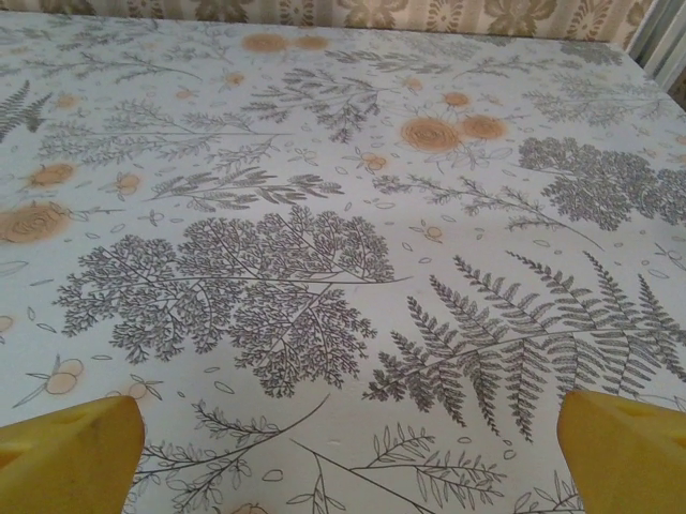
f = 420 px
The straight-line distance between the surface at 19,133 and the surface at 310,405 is twenty-six centimetres.
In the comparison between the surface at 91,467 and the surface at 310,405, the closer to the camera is the surface at 91,467.
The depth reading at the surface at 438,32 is forty-one centimetres.
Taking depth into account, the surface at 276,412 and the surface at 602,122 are thirty-one centimetres apart.
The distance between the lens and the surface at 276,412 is sixteen centimetres.
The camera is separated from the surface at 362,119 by thirty centimetres.
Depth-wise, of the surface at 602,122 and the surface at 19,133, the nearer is the surface at 19,133.
